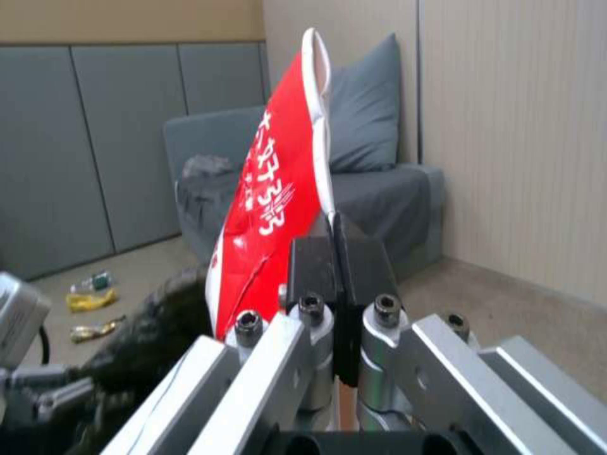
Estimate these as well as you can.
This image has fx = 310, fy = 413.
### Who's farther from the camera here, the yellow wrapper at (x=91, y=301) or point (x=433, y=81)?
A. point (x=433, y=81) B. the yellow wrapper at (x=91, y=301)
B. the yellow wrapper at (x=91, y=301)

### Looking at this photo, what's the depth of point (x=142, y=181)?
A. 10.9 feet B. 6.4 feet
B. 6.4 feet

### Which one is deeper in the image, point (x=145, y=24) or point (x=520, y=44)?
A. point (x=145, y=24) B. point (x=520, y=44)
A. point (x=145, y=24)

